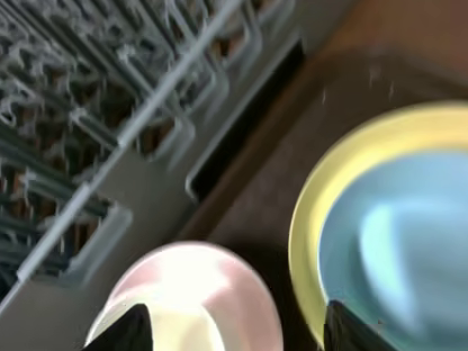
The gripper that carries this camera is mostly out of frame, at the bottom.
Operator: Project the fingertip-to-light blue bowl at column 448, row 259 vector onto the approach axis: how long is it in centimetres? Leave out the unit.
Robot: 11.4
Operator: In gripper-forward terms, how far away is the pinkish-white bowl at column 254, row 312 from the tips in centimetres? Leave out the unit.
Robot: 9.5
